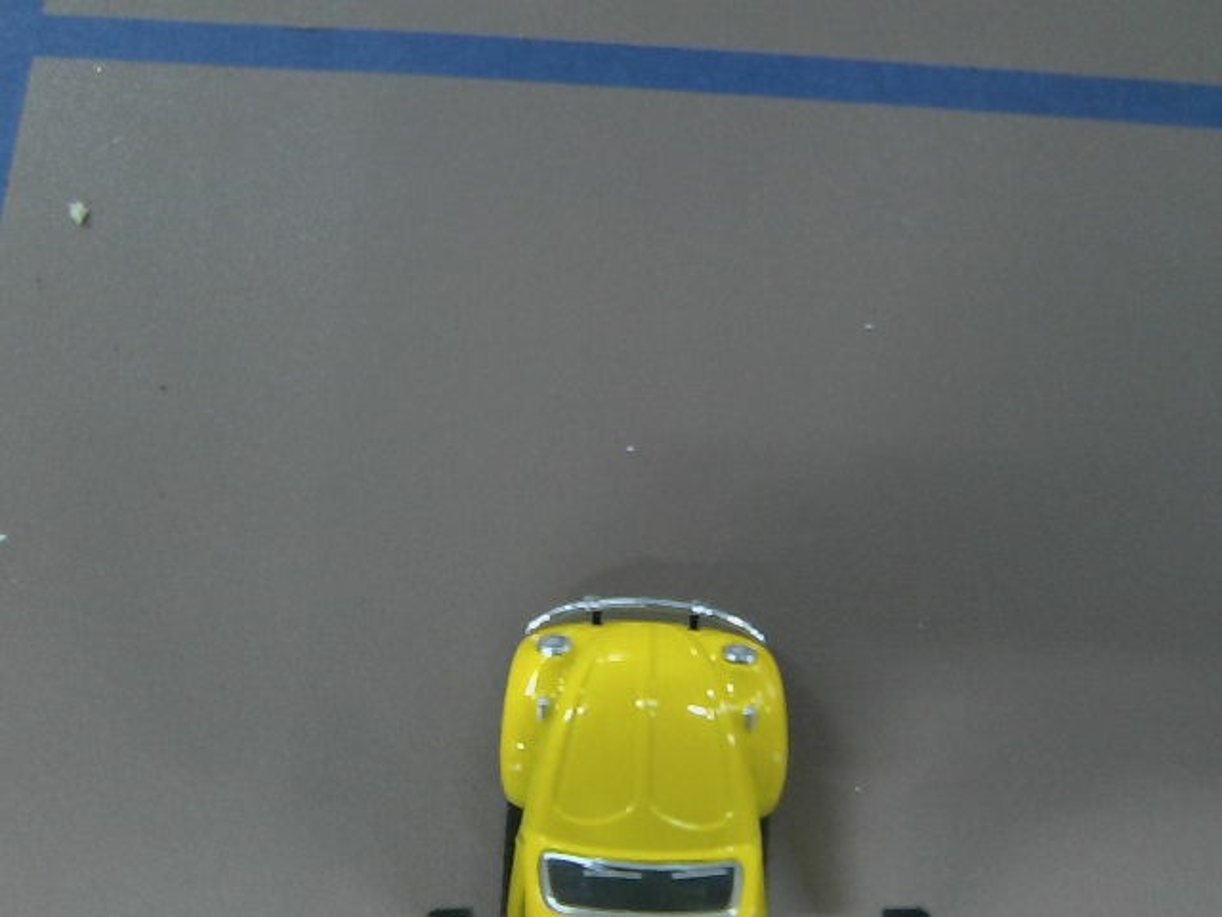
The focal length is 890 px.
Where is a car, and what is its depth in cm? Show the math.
Pixel: (642, 717)
Edge pixels: (501, 756), (787, 756)
Apparent span = 787 - 501 = 286 px
Real span: about 4.8 cm
Depth = focal length * real span / apparent span = 890 * 4.8 / 286 = 14.9 cm
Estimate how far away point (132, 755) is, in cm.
16.7
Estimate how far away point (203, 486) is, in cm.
17.5
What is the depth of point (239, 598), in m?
0.171
